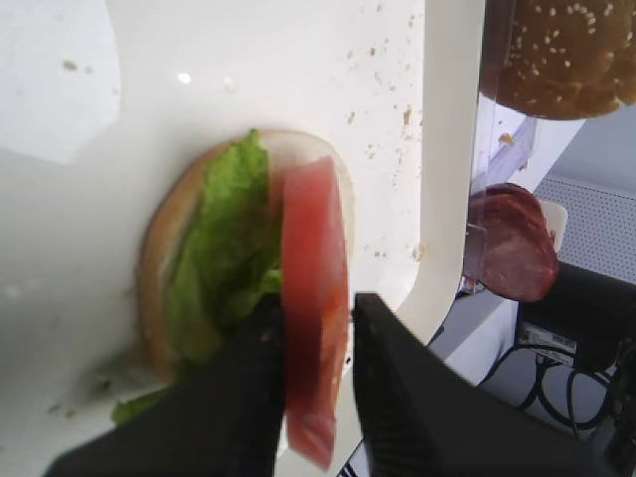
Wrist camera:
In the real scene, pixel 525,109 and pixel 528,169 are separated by 22.9 cm, point to point.
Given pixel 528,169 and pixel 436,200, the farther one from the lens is pixel 528,169.
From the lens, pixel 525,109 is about 24.2 cm away.
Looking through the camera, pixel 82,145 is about 11.1 cm away.
